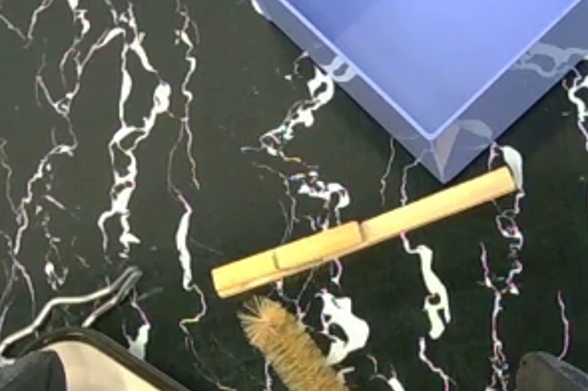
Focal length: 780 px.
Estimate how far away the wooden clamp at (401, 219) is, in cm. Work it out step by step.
True span ≈ 17.8 cm
Edges: (213, 286), (514, 180)
Span in the image = √((514 - 213)² + (286 - 180)²) = 319 px
Distance from the camera = focal length · true span / span in the image = 780 · 17.8 / 319 = 43.5 cm
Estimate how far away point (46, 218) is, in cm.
50.9
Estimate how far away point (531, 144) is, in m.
0.43
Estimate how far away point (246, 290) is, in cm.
45.7
